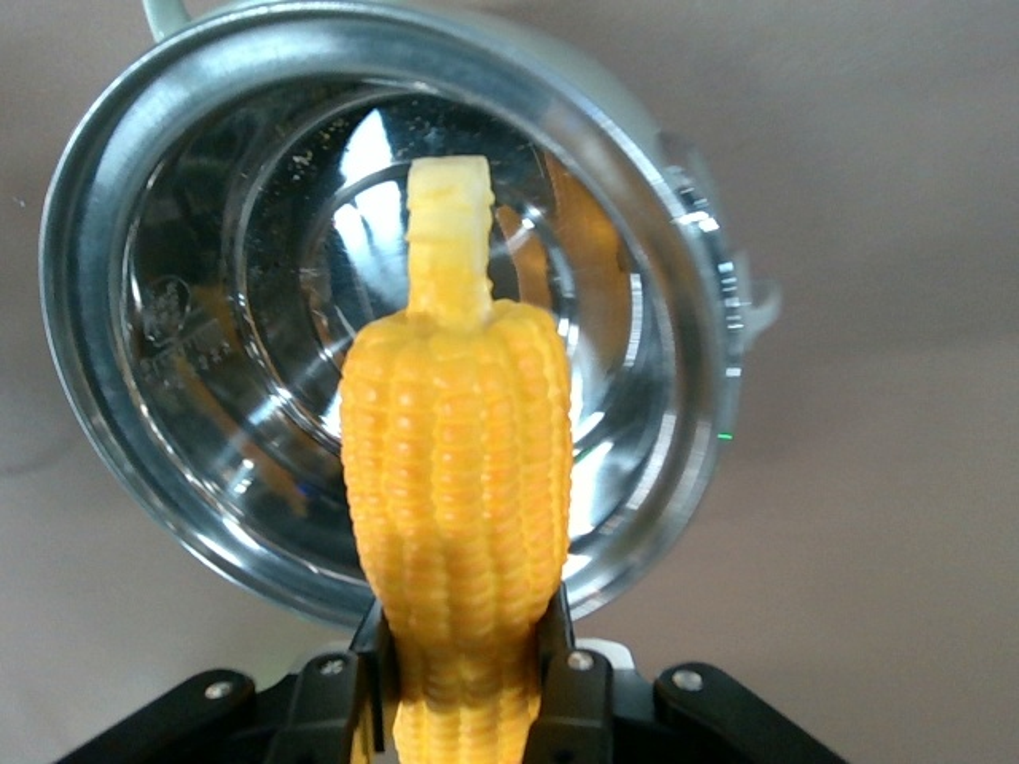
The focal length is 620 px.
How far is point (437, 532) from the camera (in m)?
0.12
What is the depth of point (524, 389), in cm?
12.3
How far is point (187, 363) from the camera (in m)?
0.27
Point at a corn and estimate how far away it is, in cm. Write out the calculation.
Pixel: (459, 508)
Opposite edges: (343, 463), (572, 457)
Apparent span = sqrt((572 - 343)^2 + (463 - 457)^2) = 229 px
True span ≈ 4.8 cm
Distance from the camera = focal length * true span / apparent span = 620 * 4.8 / 229 = 13.0 cm
